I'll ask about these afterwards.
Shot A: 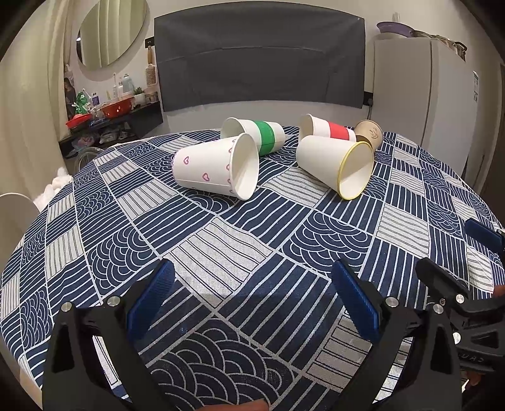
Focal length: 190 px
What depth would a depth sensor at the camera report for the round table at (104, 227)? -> From where the picture was taken, the round table at (104, 227) is about 187 millimetres away.
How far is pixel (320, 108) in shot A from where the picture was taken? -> From the look of it, pixel (320, 108) in shot A is 929 millimetres from the camera.
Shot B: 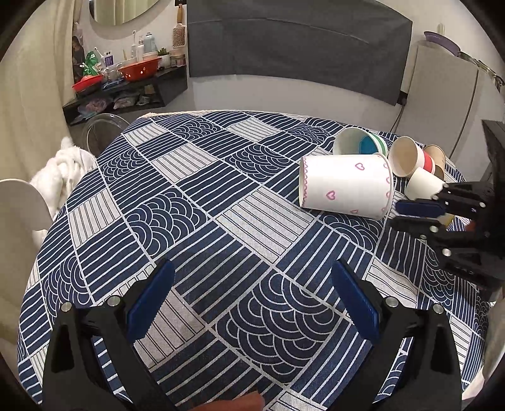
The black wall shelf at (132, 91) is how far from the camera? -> Looking through the camera, the black wall shelf at (132, 91) is about 615 millimetres away.
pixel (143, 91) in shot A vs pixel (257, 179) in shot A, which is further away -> In terms of distance to the camera, between pixel (143, 91) in shot A and pixel (257, 179) in shot A the larger belongs to pixel (143, 91) in shot A.
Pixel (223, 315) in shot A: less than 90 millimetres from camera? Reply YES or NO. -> NO
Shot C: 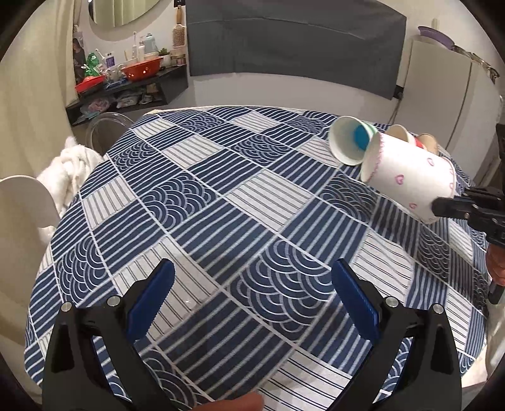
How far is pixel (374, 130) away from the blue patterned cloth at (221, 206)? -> As the crow flies, pixel (374, 130) to the blue patterned cloth at (221, 206) is 266 millimetres.
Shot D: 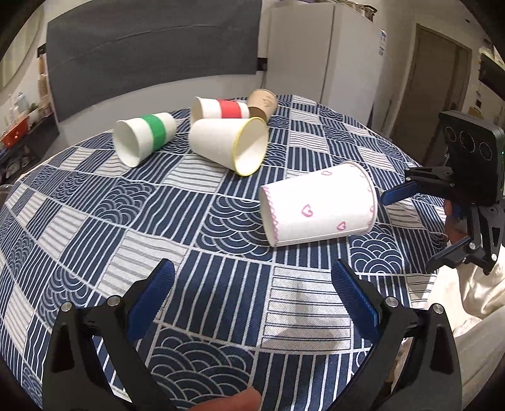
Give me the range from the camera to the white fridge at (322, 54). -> The distance between the camera and the white fridge at (322, 54) comes out to 622 millimetres.
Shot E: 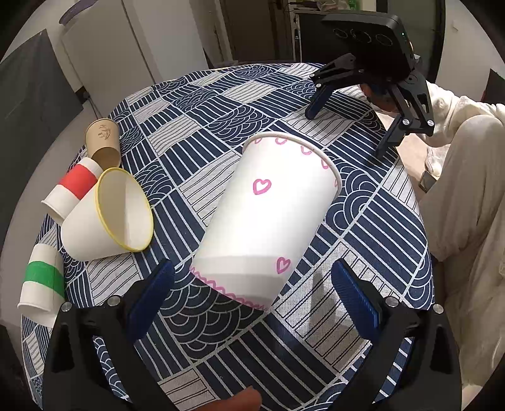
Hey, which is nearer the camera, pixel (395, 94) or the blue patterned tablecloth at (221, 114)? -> When pixel (395, 94) and the blue patterned tablecloth at (221, 114) are compared by distance to the camera, the closer is pixel (395, 94).
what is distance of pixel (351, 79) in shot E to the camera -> From the lens, pixel (351, 79) in shot E is about 174 millimetres away.
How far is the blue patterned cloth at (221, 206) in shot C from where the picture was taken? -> From the look of it, the blue patterned cloth at (221, 206) in shot C is 202 millimetres from the camera.
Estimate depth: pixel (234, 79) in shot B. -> In camera coordinates, pixel (234, 79) in shot B has a depth of 794 millimetres.
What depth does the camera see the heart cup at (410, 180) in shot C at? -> The heart cup at (410, 180) in shot C appears at a camera distance of 126 millimetres.
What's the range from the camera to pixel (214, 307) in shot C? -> Pixel (214, 307) in shot C sits 132 millimetres from the camera.
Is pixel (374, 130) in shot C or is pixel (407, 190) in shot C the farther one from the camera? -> Out of pixel (374, 130) in shot C and pixel (407, 190) in shot C, the one further from the camera is pixel (374, 130) in shot C.
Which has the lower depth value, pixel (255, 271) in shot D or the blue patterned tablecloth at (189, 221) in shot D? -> Of pixel (255, 271) in shot D and the blue patterned tablecloth at (189, 221) in shot D, nearest the camera position is pixel (255, 271) in shot D.
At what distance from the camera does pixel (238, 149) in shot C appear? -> Pixel (238, 149) in shot C has a depth from the camera of 280 millimetres.
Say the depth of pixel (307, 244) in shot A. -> From the look of it, pixel (307, 244) in shot A is 168 millimetres from the camera.
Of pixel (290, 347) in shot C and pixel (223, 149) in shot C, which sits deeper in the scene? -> Comparing how far pixel (290, 347) in shot C and pixel (223, 149) in shot C are from the camera, the farther is pixel (223, 149) in shot C.
